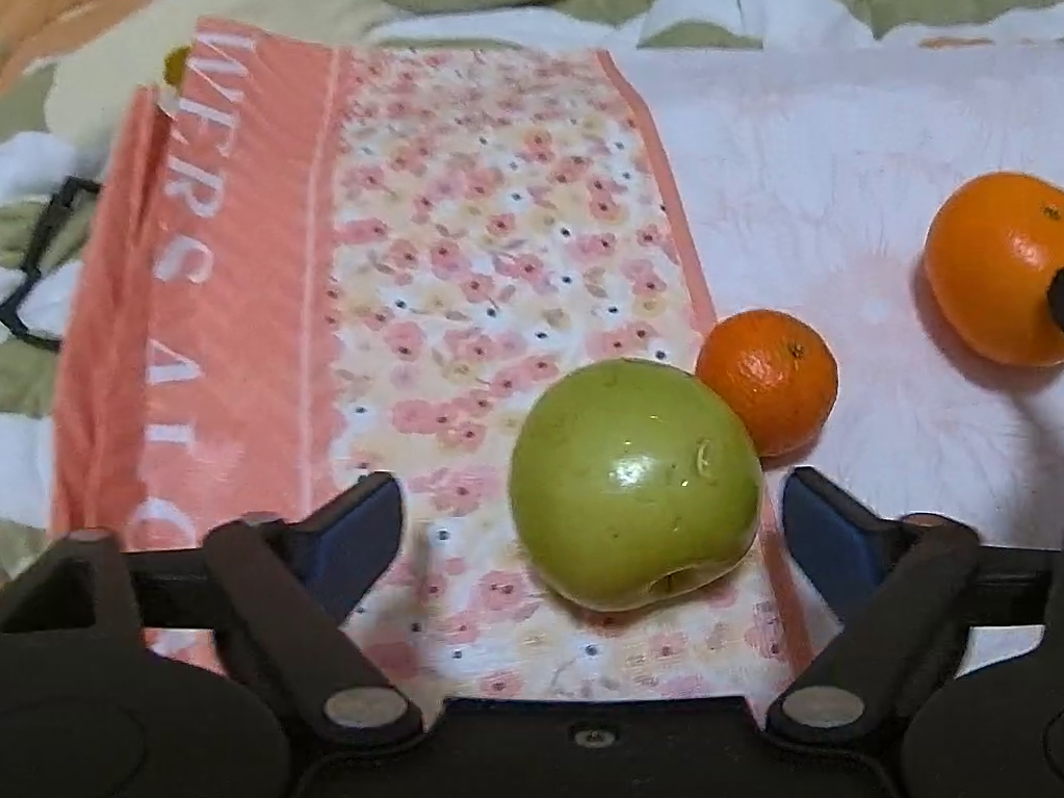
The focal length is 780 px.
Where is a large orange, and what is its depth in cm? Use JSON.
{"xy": [996, 242], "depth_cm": 18.8}
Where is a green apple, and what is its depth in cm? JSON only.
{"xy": [632, 472], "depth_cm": 14.9}
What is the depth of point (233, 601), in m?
0.080
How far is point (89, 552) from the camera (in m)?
0.083
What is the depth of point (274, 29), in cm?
54.6
